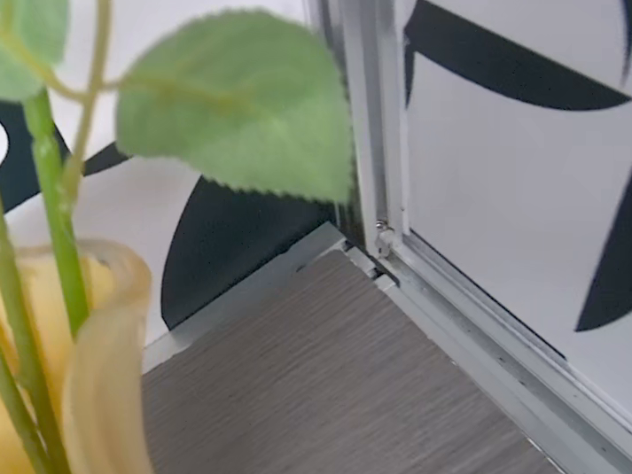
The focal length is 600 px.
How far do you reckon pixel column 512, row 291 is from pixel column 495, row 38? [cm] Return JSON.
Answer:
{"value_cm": 13.7}
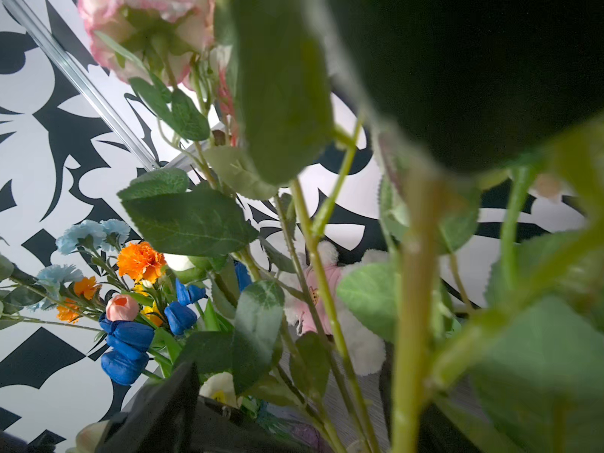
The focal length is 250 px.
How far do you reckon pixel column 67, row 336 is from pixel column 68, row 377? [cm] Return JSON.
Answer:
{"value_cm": 11.5}
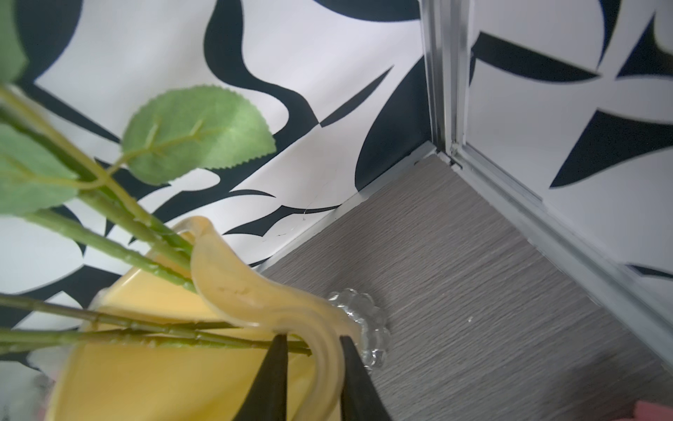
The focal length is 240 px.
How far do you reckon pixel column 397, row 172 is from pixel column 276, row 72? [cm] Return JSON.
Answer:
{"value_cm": 22.1}
